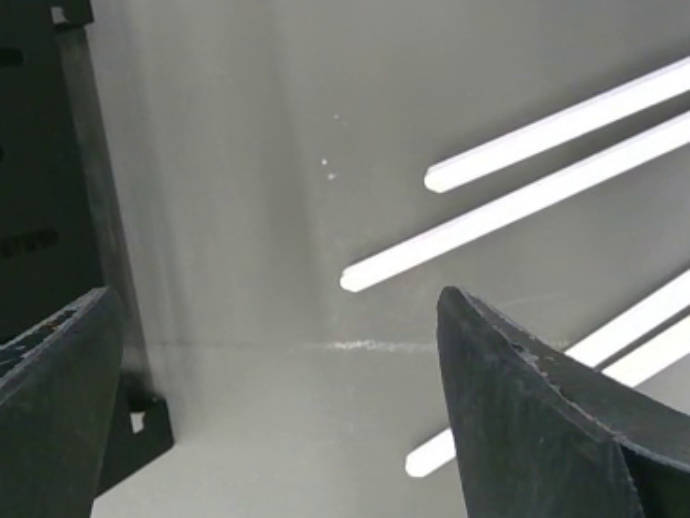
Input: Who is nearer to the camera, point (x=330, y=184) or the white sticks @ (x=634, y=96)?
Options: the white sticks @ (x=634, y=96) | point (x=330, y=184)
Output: the white sticks @ (x=634, y=96)
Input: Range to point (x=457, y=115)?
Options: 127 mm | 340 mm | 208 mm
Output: 208 mm
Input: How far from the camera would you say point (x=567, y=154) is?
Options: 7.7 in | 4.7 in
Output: 7.7 in
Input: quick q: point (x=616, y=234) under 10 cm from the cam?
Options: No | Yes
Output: No
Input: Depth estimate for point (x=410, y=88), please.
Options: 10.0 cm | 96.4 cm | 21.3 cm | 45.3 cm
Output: 21.3 cm
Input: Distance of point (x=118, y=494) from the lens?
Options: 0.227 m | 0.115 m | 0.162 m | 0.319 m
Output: 0.319 m
